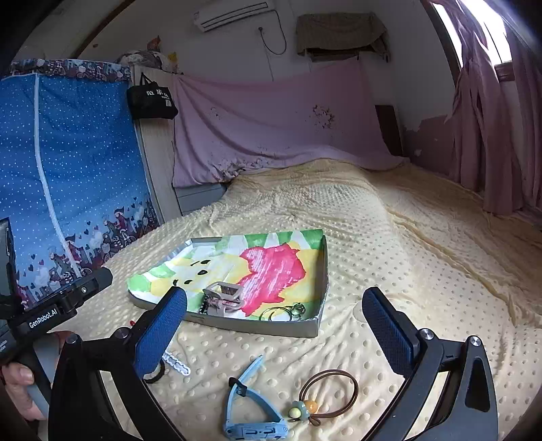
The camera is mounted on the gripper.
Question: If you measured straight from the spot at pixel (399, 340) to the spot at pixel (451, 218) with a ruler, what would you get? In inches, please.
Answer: About 28.1 in, straight-line.

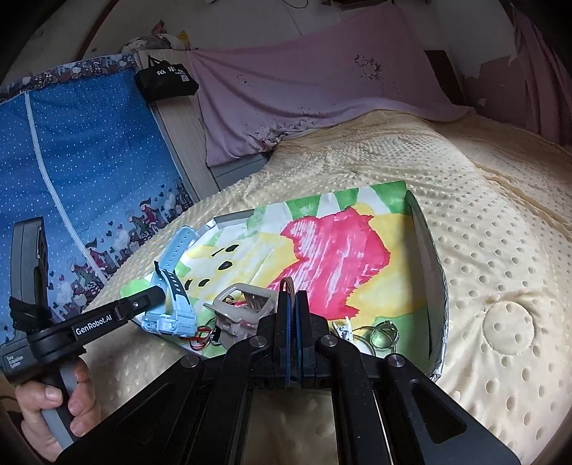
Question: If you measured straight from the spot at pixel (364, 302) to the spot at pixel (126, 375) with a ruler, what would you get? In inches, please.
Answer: About 10.4 in, straight-line.

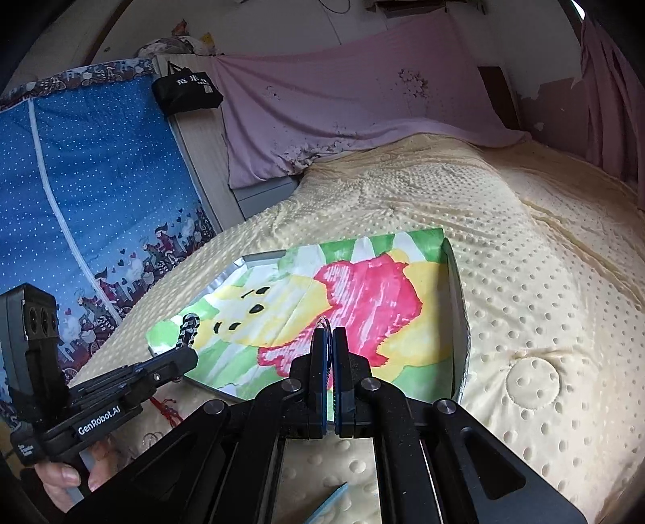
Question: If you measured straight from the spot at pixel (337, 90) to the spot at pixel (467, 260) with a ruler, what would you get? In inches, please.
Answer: About 58.1 in, straight-line.

